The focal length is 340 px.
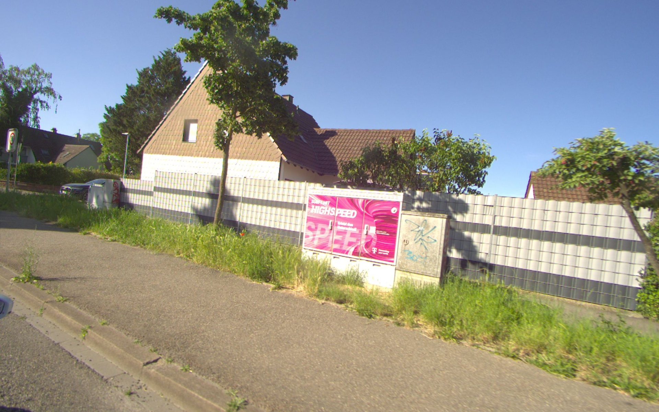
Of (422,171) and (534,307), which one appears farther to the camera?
(422,171)

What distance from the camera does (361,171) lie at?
8973 millimetres

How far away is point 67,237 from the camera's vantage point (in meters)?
7.98

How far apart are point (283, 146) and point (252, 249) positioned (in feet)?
34.8

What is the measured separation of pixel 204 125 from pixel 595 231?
15833 mm

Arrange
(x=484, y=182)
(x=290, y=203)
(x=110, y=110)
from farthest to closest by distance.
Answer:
(x=110, y=110) → (x=290, y=203) → (x=484, y=182)

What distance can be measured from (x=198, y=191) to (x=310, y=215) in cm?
719

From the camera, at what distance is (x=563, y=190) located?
13.3 ft

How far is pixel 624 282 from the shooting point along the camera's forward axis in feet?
20.2

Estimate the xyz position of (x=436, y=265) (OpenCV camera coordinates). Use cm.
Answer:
(169, 77, 541)

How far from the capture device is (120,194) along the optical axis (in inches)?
593

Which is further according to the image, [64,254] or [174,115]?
[174,115]

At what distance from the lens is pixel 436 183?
8161 mm

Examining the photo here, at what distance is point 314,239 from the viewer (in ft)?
22.0

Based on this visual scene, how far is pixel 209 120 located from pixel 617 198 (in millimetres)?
16133

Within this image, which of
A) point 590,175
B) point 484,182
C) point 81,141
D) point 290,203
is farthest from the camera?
point 81,141

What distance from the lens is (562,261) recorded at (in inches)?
261

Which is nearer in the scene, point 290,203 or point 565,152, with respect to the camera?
point 565,152

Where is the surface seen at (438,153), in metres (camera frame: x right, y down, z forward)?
(2.58, -1.43, 8.15)

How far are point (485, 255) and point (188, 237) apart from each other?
6.40 metres

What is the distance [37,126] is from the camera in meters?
42.1

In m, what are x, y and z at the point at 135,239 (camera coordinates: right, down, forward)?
(-4.39, 0.52, 7.59)

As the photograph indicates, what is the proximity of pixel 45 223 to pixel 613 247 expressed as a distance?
45.0ft
